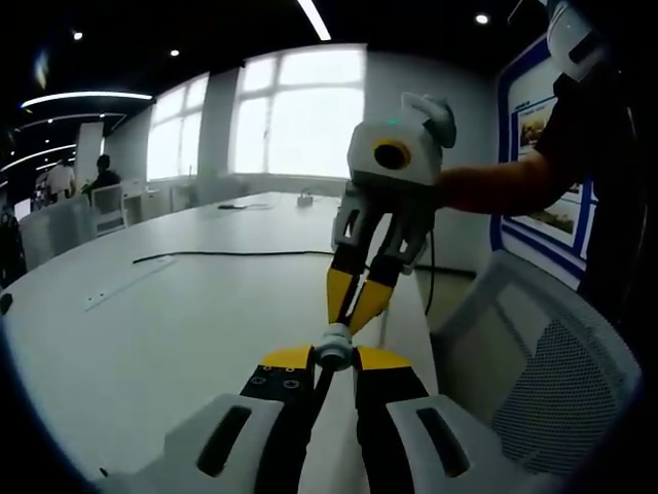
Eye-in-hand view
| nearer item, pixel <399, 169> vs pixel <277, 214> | pixel <399, 169> |
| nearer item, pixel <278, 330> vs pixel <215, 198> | pixel <278, 330> |
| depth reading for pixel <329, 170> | 8 feet |
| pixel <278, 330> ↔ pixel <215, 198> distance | 9 feet |
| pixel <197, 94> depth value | 8 feet |
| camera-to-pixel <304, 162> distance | 8 feet |
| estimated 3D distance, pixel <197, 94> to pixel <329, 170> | 9 feet |
